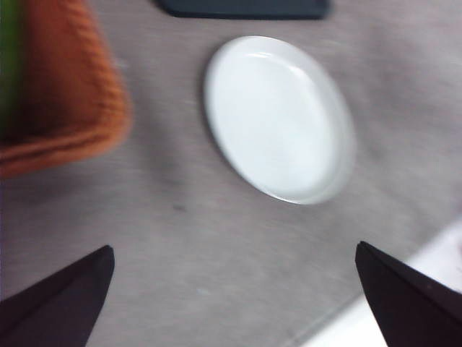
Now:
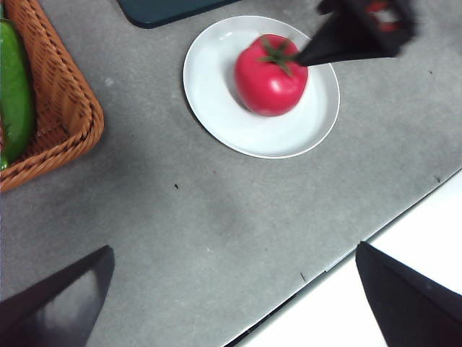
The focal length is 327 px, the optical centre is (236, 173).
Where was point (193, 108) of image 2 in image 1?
[212, 123]
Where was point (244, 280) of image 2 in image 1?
[234, 332]
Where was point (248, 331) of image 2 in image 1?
out of view
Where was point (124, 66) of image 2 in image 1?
[140, 50]
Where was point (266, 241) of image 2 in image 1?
[262, 288]
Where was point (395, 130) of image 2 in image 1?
[383, 191]
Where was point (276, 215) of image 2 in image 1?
[275, 261]
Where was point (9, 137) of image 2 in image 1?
out of view
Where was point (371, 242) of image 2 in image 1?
[354, 302]
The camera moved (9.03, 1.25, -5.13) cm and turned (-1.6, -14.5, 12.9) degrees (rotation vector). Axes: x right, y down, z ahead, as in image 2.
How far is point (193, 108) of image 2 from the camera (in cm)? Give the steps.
Match in image 1: (212, 123)
Lens distortion: small
Corrected for the turn = (212, 123) rotated by (1.6, 14.5, -12.9) degrees = (283, 110)
Parallax in x = 283 − 193 = 90 px
Pixels from centre = 283 − 236 = 47 px
Depth = (focal length × move right − pixels from centre × move ahead) ÷ parallax = (327 × 9.03 − 47 × (-5.13)) ÷ 90 = (2952.81 − (-241.11)) ÷ 90 = 3193.92 ÷ 90 = 35.5 cm
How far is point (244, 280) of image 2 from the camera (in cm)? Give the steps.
Match in image 1: (234, 332)
Lens distortion: small
Corrected for the turn = (234, 332) rotated by (1.6, 14.5, -12.9) degrees = (354, 315)
Parallax in x = 354 − 244 = 110 px
Pixels from centre = 354 − 236 = 118 px
Depth = (focal length × move right − pixels from centre × move ahead) ÷ parallax = (327 × 9.03 − 118 × (-5.13)) ÷ 110 = (2952.81 − (-605.34)) ÷ 110 = 3558.15 ÷ 110 = 32.3 cm
